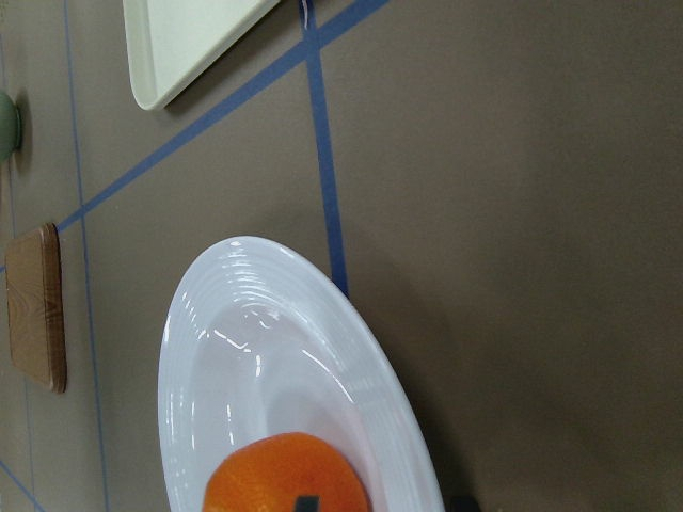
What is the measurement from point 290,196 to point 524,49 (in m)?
0.133

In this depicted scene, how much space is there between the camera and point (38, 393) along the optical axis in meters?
0.744

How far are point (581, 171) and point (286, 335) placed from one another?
5.63 inches

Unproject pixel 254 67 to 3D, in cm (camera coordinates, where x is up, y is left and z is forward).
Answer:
(10.3, 4.9, 27.3)

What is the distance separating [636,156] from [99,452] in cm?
57.1

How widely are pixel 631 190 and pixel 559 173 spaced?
2.1 cm

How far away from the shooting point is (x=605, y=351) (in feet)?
0.475

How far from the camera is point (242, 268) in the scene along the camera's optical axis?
0.755 feet

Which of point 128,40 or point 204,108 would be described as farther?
point 128,40

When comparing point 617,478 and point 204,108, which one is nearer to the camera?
point 617,478

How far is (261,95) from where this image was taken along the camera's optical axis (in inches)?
10.59

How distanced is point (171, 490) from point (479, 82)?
0.906ft

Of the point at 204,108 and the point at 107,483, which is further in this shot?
the point at 107,483

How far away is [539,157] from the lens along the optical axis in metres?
0.157

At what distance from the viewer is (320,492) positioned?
0.606 ft

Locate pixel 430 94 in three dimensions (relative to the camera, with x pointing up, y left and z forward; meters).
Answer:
(0.061, -0.033, 0.187)

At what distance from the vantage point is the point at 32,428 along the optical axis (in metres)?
0.792

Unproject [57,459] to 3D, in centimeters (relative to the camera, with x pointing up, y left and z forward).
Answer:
(-28.2, 39.2, 67.5)

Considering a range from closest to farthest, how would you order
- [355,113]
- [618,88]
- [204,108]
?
[618,88]
[355,113]
[204,108]

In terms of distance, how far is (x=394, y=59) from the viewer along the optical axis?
0.654ft

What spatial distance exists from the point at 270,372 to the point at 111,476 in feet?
1.203

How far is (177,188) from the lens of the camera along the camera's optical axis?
0.353 m

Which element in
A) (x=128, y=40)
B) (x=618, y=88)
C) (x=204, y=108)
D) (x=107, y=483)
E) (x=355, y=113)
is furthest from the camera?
(x=107, y=483)
